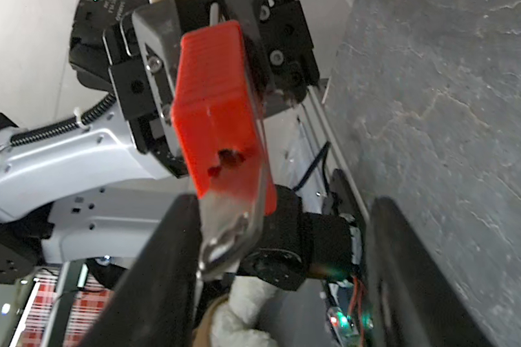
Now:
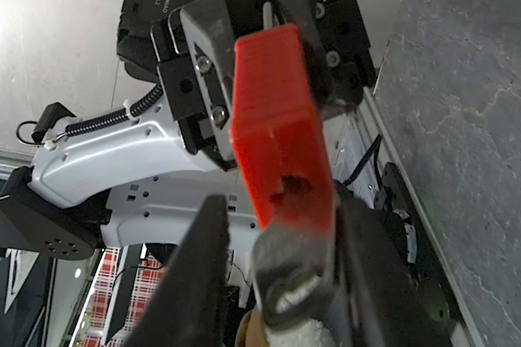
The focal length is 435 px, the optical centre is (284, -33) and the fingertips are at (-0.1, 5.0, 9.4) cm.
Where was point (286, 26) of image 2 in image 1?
[228, 22]
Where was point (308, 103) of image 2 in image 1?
[243, 86]
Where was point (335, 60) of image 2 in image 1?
[279, 59]
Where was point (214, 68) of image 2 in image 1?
[164, 66]
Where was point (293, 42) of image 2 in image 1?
[234, 36]
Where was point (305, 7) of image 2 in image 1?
[249, 8]
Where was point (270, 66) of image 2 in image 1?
[211, 56]
